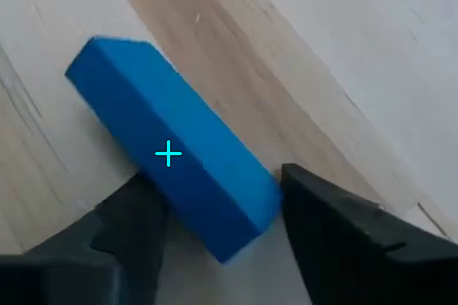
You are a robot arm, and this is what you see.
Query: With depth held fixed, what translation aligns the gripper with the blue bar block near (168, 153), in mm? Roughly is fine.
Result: left: 15 mm, then up: 19 mm
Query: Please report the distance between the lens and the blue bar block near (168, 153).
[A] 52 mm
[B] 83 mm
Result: [B]
